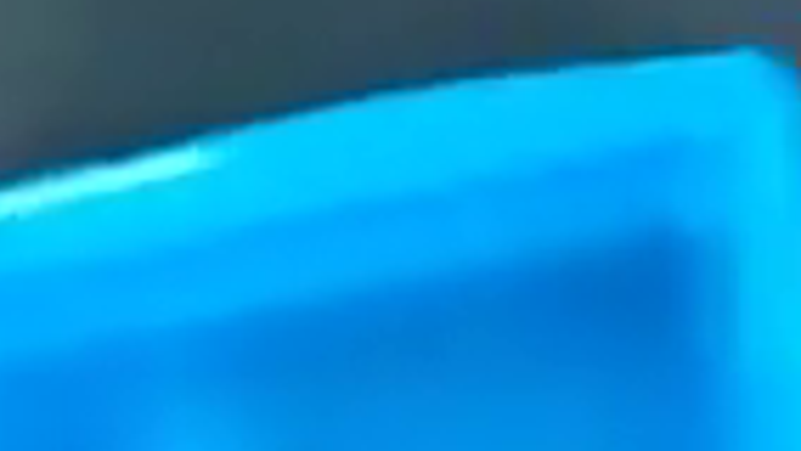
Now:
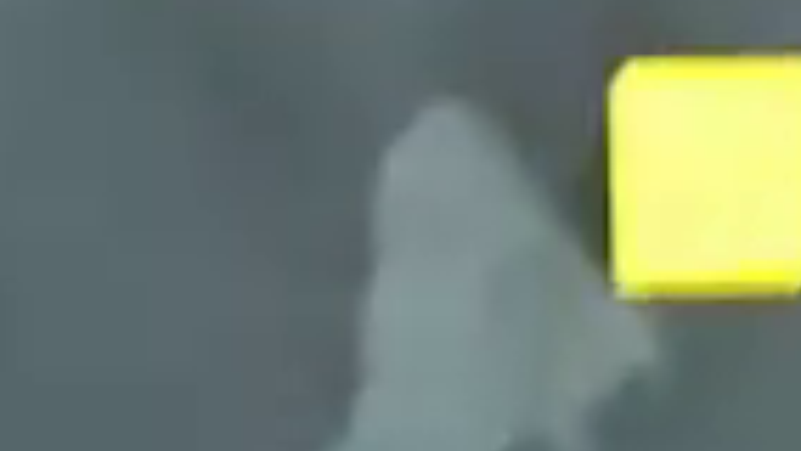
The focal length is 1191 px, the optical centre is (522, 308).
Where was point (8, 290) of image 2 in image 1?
out of view
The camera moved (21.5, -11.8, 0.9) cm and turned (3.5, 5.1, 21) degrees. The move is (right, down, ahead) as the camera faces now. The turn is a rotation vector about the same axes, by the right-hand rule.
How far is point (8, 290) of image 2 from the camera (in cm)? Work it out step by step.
Match in image 1: out of view, so can't triangulate
Depth ≈ 20.9 cm
